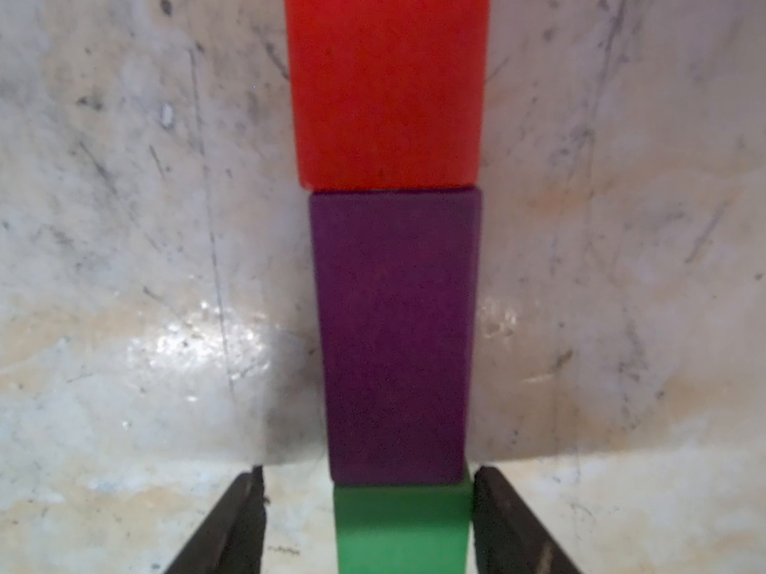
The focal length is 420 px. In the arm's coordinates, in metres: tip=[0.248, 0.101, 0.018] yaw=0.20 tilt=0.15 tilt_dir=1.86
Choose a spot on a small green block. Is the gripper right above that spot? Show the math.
Small green block: at (400, 534)
Going straight down, the gripper lands at: (363, 506)
Gap right in the picture ≈ 0.008 m
Gap up in the picture ≈ -0.005 m
Picture right, in the arm's axes = (cos(yaw), sin(yaw)) = (cos(0.20), sin(0.20)) = (0.980, 0.199)
Picture up, in the arm's axes = (-sin(yaw), cos(yaw)) = (-0.199, 0.980)
Move = gap right × picture right + gap up × picture up = 0.008 × (0.980, 0.199) + (-0.005) × (-0.199, 0.980) = (0.009, -0.003) m
Target = tip + move = (0.248, 0.101) + (0.009, -0.003) = (0.257, 0.098) m
Distance to move = √(0.009² + (-0.003)²) = 0.009 m
Lined up (within 0.02 m)? 0.009 < 0.02, so yes
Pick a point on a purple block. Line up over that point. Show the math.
Purple block: at (396, 332)
Going straight down, the gripper lands at: (363, 506)
Gap right in the picture ≈ 0.006 m
Gap up in the picture ≈ 0.043 m
Picture right, in the arm's axes = (cos(yaw), sin(yaw)) = (cos(0.20), sin(0.20)) = (0.980, 0.199)
Picture up, in the arm's axes = (-sin(yaw), cos(yaw)) = (-0.199, 0.980)
Move = gap right × picture right + gap up × picture up = 0.006 × (0.980, 0.199) + 0.043 × (-0.199, 0.980) = (-0.003, 0.043) m
Target = tip + move = (0.248, 0.101) + (-0.003, 0.043) = (0.245, 0.144) m
Distance to move = √((-0.003)² + 0.043²) = 0.043 m
Lined up before the move (within 0.02 m)? 0.043 ≥ 0.02, so no
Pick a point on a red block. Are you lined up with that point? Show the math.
Red block: at (386, 46)
Going straight down, the gripper lands at: (363, 506)
Gap right in the picture ≈ 0.002 m
Gap up in the picture ≈ 0.087 m
Picture right, in the arm's axes = (cos(yaw), sin(yaw)) = (cos(0.20), sin(0.20)) = (0.980, 0.199)
Picture up, in the arm's axes = (-sin(yaw), cos(yaw)) = (-0.199, 0.980)
Move = gap right × picture right + gap up × picture up = 0.002 × (0.980, 0.199) + 0.087 × (-0.199, 0.980) = (-0.015, 0.086) m
Target = tip + move = (0.248, 0.101) + (-0.015, 0.086) = (0.233, 0.187) m
Distance to move = √((-0.015)² + 0.086²) = 0.087 m
Lined up (within 0.02 m)? 0.087 ≥ 0.02, so no
